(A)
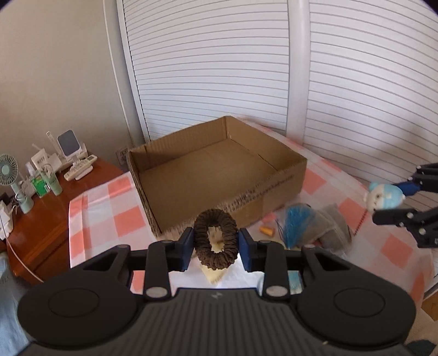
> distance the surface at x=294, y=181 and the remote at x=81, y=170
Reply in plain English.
From the surface at x=294, y=181 to the remote at x=81, y=170 it is 0.634 m.
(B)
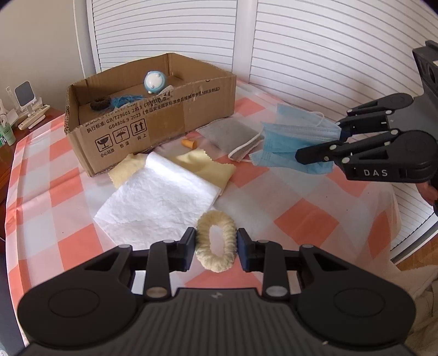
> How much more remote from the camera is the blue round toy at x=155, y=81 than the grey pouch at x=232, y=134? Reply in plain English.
The additional distance from the camera to the blue round toy at x=155, y=81, beyond the grey pouch at x=232, y=134, is 0.064 m.
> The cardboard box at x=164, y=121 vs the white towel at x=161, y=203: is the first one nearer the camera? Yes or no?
No.
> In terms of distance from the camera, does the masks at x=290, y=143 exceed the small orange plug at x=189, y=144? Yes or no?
No.
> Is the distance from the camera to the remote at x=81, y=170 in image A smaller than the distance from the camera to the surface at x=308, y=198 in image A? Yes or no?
No.
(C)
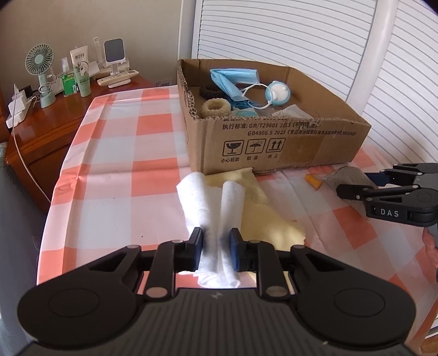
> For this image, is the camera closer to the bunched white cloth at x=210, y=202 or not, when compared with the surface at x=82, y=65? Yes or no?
Yes.
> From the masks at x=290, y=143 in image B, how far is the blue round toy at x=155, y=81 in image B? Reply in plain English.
Going straight from the masks at x=290, y=143 in image B to the blue round toy at x=155, y=81 in image B covers 0.286 m.
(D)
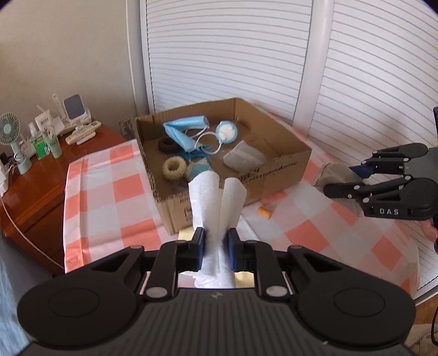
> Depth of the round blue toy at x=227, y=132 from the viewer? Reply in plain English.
Seen from the camera, the round blue toy at x=227, y=132 lies at a depth of 0.390 m.
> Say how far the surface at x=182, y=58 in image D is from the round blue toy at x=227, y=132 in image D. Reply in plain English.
distance from the surface at x=182, y=58 in image D to the round blue toy at x=227, y=132 in image D is roughly 0.510 m
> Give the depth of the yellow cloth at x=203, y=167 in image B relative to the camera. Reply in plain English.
The camera sees the yellow cloth at x=203, y=167 in image B at a depth of 0.247 m.
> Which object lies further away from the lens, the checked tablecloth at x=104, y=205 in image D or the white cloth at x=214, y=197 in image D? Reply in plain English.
Seen from the camera, of the checked tablecloth at x=104, y=205 in image D and the white cloth at x=214, y=197 in image D the further one is the checked tablecloth.
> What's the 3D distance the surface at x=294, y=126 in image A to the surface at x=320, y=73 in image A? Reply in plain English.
The surface at x=320, y=73 in image A lies at a distance from the surface at x=294, y=126 in image A of about 0.166 m.
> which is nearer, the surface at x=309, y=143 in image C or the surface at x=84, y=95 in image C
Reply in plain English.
The nearer to the camera, of the surface at x=309, y=143 in image C and the surface at x=84, y=95 in image C, is the surface at x=309, y=143 in image C.
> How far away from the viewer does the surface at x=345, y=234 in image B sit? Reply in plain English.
The range from the camera to the surface at x=345, y=234 in image B is 0.193 m.
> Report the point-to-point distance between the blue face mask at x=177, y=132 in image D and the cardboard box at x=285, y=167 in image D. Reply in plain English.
The straight-line distance between the blue face mask at x=177, y=132 in image D and the cardboard box at x=285, y=167 in image D is 0.212 m.
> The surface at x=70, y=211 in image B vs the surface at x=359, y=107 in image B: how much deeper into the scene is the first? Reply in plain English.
The depth of the surface at x=70, y=211 in image B minus the depth of the surface at x=359, y=107 in image B comes out to 0.029 m.
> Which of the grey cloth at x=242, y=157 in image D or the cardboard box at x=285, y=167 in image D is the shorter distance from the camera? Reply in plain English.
Between the grey cloth at x=242, y=157 in image D and the cardboard box at x=285, y=167 in image D, the one that comes first in depth is the cardboard box.
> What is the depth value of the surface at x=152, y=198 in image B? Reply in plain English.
The z-distance from the camera to the surface at x=152, y=198 in image B is 0.217 m.
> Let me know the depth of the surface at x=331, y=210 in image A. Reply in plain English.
The surface at x=331, y=210 in image A sits 0.299 m from the camera.
